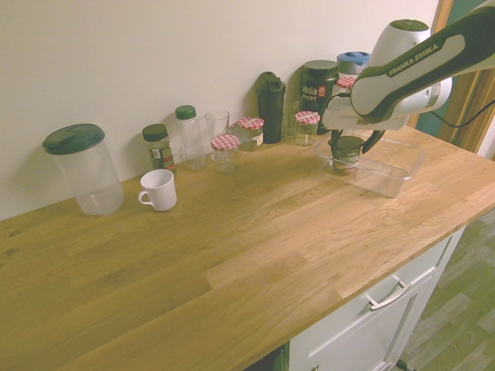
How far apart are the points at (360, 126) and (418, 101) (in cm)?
21.2
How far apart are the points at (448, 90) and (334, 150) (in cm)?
31.7
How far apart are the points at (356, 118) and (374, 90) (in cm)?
21.4
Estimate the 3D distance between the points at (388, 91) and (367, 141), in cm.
33.7
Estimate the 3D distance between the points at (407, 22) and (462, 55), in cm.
22.4
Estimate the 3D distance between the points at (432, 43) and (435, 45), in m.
0.005
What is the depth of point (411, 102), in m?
0.523
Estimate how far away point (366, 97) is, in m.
0.525
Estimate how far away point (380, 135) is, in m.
0.775
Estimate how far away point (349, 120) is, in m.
0.723
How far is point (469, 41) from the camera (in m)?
0.371
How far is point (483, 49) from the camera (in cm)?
36.5
